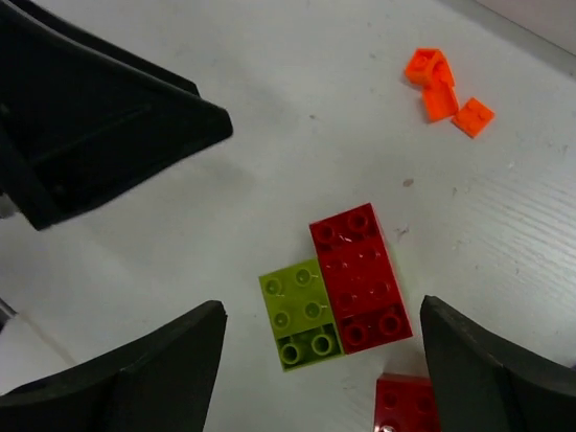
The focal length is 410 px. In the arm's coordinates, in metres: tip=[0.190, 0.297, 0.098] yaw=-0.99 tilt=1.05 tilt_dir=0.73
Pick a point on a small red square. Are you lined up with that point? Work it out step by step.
Small red square: pixel (410, 415)
Spot straight below the gripper: (347, 309)
Error right in the image ≈ 0.024 m
Error up in the image ≈ -0.049 m
Image right, in the arm's axes = (cos(yaw), sin(yaw)) = (cos(-0.99), sin(-0.99)) = (0.549, -0.836)
Image up, in the arm's axes = (-sin(yaw), cos(yaw)) = (0.836, 0.549)
Move = error right × image right + error up × image up = 0.024 × (0.549, -0.836) + (-0.049) × (0.836, 0.549) = (-0.028, -0.047) m
Goal = tip + move = (0.190, 0.297) + (-0.028, -0.047) = (0.162, 0.250) m
Distance to move = √((-0.028)² + (-0.047)²) = 0.055 m
Lined up (within 0.02 m)? 0.055 ≥ 0.02, so no
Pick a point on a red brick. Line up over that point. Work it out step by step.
Red brick: pixel (361, 274)
Spot straight below the gripper: (347, 309)
Error right in the image ≈ 0.007 m
Error up in the image ≈ 0.014 m
Image right, in the arm's axes = (cos(yaw), sin(yaw)) = (cos(-0.99), sin(-0.99)) = (0.549, -0.836)
Image up, in the arm's axes = (-sin(yaw), cos(yaw)) = (0.836, 0.549)
Move = error right × image right + error up × image up = 0.007 × (0.549, -0.836) + 0.014 × (0.836, 0.549) = (0.016, 0.002) m
Goal = tip + move = (0.190, 0.297) + (0.016, 0.002) = (0.206, 0.299) m
Distance to move = √(0.016² + 0.002²) = 0.016 m
Lined up before the move (within 0.02 m)? 0.016 < 0.02, so yes
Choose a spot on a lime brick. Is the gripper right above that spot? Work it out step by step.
Lime brick: pixel (301, 315)
Spot straight below the gripper: (347, 309)
Error right in the image ≈ -0.022 m
Error up in the image ≈ -0.002 m
Image right, in the arm's axes = (cos(yaw), sin(yaw)) = (cos(-0.99), sin(-0.99)) = (0.549, -0.836)
Image up, in the arm's axes = (-sin(yaw), cos(yaw)) = (0.836, 0.549)
Move = error right × image right + error up × image up = -0.022 × (0.549, -0.836) + (-0.002) × (0.836, 0.549) = (-0.014, 0.017) m
Goal = tip + move = (0.190, 0.297) + (-0.014, 0.017) = (0.176, 0.314) m
Distance to move = √((-0.014)² + 0.017²) = 0.022 m
Lined up (within 0.02 m)? 0.022 ≥ 0.02, so no
